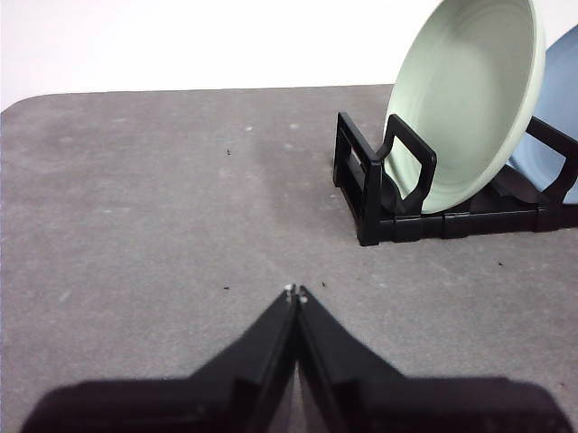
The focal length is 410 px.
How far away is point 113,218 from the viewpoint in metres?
0.39

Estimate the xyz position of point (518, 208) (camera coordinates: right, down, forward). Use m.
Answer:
(0.201, -0.008, 0.372)

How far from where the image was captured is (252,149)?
525mm

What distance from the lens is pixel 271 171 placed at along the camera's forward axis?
18.67 inches

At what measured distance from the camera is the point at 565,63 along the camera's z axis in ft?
1.38

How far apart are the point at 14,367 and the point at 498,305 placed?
32.4cm

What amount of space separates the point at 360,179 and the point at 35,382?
0.28 meters

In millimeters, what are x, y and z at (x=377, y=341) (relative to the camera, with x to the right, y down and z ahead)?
(54, 82, 271)

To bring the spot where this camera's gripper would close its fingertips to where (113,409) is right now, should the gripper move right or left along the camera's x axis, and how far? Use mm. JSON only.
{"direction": "left", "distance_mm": 23}

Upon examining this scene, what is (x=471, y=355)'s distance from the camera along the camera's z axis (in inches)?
10.32

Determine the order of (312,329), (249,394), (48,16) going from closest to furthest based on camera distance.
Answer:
(249,394), (312,329), (48,16)

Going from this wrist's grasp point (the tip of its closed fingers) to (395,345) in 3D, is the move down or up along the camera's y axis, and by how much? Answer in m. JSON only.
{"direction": "down", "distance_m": 0.057}

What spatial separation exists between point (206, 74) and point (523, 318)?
636 millimetres

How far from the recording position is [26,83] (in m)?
0.70

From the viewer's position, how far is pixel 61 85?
2.326 ft

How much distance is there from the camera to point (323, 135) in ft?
1.85

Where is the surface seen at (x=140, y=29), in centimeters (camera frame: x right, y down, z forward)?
(-25.6, -30.9, 67.8)

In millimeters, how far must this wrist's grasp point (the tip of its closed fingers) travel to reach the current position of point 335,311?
168

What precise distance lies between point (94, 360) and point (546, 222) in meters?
0.38

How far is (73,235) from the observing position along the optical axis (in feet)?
1.20

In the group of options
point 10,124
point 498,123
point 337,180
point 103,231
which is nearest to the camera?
point 498,123

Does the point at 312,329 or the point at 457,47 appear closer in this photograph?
the point at 312,329

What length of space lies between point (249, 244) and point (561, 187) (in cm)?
28.1

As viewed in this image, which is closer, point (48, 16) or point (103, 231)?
point (103, 231)

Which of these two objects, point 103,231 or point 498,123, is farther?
point 103,231

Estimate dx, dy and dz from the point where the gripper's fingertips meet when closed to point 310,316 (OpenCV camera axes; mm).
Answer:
(4, -1, -26)

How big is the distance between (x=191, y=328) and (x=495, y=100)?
0.935 feet
